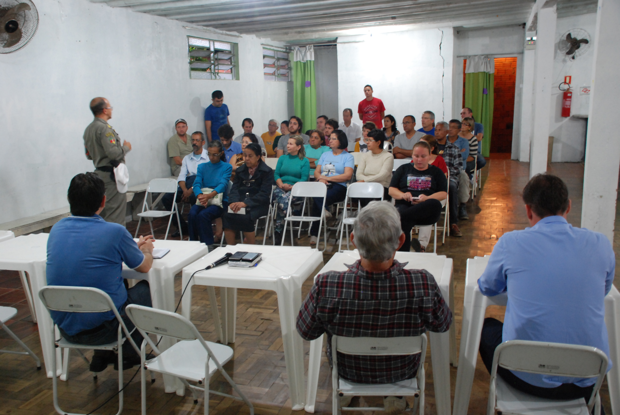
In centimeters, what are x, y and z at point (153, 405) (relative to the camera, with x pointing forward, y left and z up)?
(242, 81, -103)

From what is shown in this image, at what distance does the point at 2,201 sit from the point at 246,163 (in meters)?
2.66

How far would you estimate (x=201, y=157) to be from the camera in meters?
5.86

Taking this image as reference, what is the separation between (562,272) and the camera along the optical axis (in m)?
1.70

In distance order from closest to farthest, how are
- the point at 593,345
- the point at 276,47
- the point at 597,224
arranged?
the point at 593,345
the point at 597,224
the point at 276,47

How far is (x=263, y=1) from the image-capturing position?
659 cm

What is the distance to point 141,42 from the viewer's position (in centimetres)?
691

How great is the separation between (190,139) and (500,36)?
7768mm

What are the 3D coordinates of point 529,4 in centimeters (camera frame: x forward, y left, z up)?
(793, -374, 345)

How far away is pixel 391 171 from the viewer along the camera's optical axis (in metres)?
5.16

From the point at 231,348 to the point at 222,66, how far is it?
7.29 metres

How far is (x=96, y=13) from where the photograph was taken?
609 cm

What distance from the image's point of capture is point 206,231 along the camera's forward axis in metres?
4.89

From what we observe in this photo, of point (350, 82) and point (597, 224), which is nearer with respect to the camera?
point (597, 224)

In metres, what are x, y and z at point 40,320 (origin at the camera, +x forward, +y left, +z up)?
(2.61, 1.51, -0.63)

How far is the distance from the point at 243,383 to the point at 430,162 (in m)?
3.11

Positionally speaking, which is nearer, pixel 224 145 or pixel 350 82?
pixel 224 145

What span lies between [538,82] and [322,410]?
6.61 m

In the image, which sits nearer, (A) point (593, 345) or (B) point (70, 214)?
(A) point (593, 345)

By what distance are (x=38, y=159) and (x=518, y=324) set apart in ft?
17.8

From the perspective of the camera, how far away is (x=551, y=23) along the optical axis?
700 centimetres

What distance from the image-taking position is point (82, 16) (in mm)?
5875

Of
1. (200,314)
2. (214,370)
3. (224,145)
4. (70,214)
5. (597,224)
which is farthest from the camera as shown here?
(224,145)
